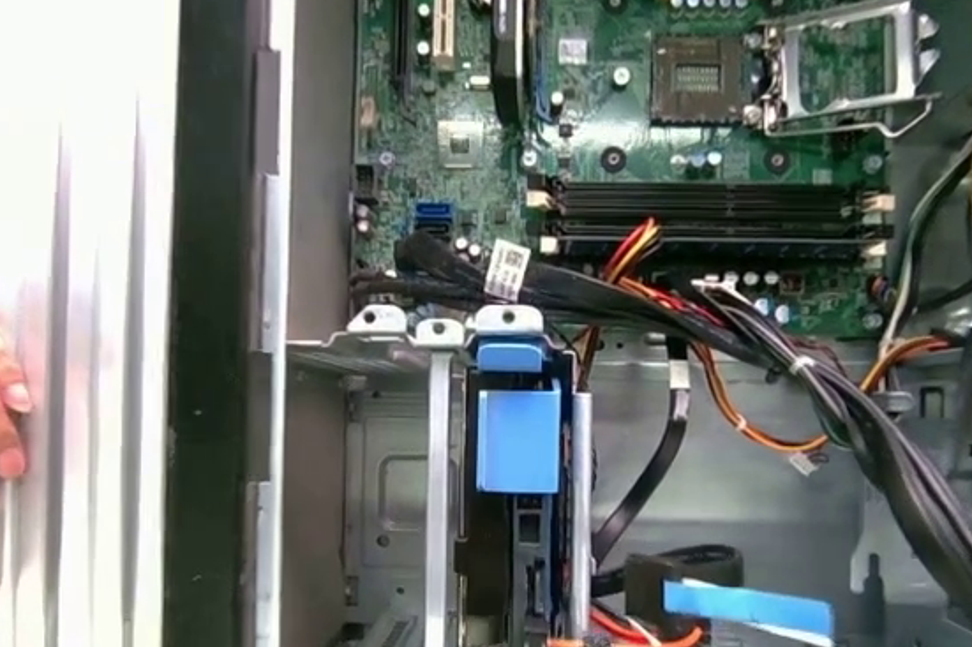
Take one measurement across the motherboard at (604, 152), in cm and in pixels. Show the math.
Actual size ~ 24.3 cm
Edge pixels: (355, 152), (886, 152)
Apparent size = 886 - 355 = 531 px
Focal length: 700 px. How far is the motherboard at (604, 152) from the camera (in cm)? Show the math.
Depth = focal length * actual size / apparent size = 700 * 24.3 / 531 = 32.0 cm
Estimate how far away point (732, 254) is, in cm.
30.7
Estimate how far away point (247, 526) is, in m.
0.169
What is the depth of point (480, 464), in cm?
17.9
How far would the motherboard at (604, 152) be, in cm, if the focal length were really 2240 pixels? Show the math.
Depth = focal length * actual size / apparent size = 2240 * 24.3 / 531 = 102.5 cm
